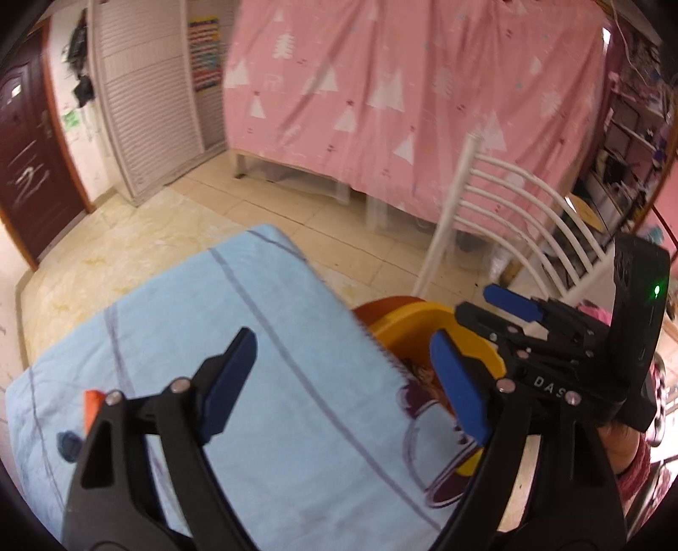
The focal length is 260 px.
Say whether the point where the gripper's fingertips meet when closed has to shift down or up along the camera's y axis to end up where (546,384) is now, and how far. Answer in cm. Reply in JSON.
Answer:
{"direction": "down", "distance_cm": 2.5}

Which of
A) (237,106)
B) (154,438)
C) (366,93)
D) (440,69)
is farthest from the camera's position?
(237,106)

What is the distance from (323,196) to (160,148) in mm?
1371

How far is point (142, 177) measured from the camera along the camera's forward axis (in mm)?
1470

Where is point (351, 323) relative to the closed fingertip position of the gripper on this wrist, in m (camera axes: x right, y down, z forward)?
(0.009, 0.018, 0.115)

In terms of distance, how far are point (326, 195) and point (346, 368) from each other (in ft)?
4.77

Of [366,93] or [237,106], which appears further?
[237,106]

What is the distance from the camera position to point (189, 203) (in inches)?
61.12

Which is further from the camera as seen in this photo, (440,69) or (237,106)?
(237,106)

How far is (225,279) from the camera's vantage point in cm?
26.7

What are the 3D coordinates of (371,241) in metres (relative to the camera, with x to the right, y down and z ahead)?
(0.153, -0.143, 1.403)

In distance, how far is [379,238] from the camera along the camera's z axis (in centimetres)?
142.3

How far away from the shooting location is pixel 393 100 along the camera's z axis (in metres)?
1.01

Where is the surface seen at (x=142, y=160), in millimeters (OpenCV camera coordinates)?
(-1504, -803, 1399)

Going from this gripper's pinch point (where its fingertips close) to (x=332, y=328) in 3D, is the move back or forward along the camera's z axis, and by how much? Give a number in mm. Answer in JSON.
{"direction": "forward", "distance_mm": 111}

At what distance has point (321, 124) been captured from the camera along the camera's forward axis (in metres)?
1.22

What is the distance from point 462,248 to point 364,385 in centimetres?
135.7

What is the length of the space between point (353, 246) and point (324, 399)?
47.32 inches

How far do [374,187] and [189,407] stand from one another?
129.3cm

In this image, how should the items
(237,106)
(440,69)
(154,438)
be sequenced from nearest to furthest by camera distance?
(154,438), (440,69), (237,106)

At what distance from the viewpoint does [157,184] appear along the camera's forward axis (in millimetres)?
1625

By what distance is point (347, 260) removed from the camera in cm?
131.4

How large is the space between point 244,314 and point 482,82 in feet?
4.18

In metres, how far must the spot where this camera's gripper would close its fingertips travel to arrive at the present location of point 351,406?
0.10

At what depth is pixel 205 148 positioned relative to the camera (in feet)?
6.34

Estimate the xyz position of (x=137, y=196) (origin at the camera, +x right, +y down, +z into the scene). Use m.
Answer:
(-1.595, -0.553, 1.505)

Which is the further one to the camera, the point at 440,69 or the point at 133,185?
the point at 133,185
